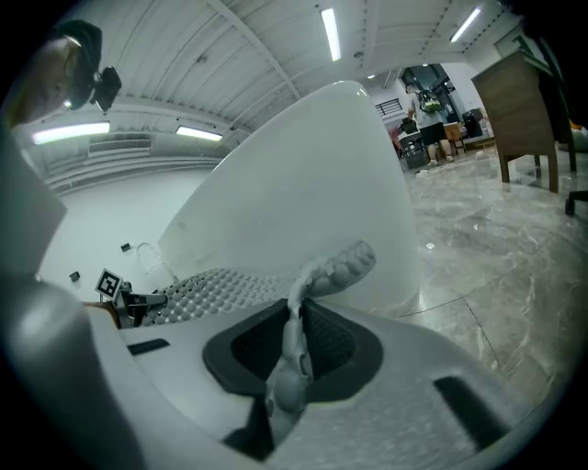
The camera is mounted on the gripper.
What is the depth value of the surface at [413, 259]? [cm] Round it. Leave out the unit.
29
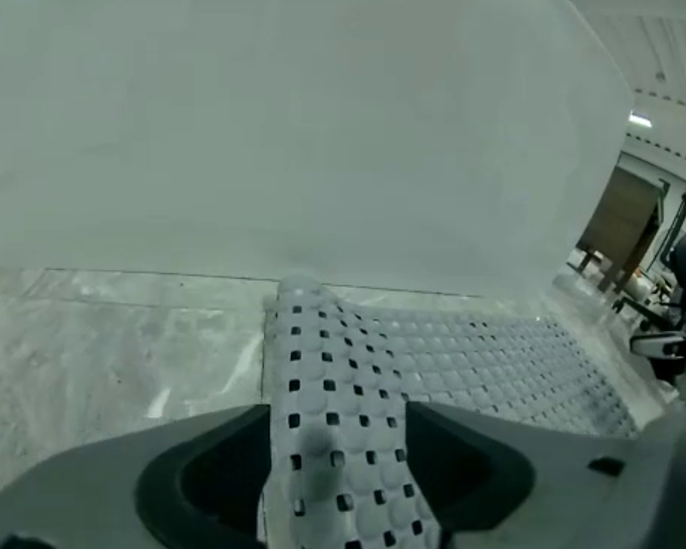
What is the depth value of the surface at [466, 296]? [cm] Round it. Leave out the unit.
41
